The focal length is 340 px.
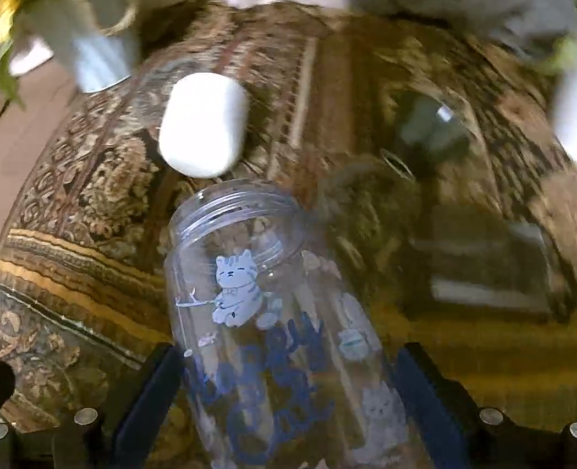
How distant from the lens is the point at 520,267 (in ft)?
0.57

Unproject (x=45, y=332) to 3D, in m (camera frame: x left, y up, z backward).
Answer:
(0.194, -0.075, -0.211)

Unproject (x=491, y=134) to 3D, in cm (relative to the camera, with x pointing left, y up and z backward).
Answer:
(-21.3, 10.9, -30.0)

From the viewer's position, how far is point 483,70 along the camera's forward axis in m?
0.35

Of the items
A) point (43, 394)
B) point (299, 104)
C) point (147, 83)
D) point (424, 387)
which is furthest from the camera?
point (147, 83)

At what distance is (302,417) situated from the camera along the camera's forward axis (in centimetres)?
9.0

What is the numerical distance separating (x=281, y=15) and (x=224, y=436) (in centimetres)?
49.6

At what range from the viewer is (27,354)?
7.92 inches

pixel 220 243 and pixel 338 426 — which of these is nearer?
pixel 338 426

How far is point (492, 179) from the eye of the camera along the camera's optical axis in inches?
10.60

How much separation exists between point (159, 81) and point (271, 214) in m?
0.32

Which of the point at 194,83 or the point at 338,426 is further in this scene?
the point at 194,83

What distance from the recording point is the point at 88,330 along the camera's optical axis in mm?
213

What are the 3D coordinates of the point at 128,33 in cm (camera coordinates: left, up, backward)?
(19.2, 24.7, -32.5)

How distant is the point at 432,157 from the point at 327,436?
22.1cm

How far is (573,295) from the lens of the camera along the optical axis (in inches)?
8.25

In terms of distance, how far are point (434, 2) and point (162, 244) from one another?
1.417ft

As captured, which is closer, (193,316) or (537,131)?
(193,316)

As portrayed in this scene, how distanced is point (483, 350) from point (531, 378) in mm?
48

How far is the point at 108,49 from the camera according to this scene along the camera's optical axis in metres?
0.32

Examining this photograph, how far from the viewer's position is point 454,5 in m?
0.31

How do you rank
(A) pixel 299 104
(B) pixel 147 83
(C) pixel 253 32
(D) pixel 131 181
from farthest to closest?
(C) pixel 253 32 → (B) pixel 147 83 → (A) pixel 299 104 → (D) pixel 131 181

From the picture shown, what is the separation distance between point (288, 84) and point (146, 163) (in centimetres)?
16.8
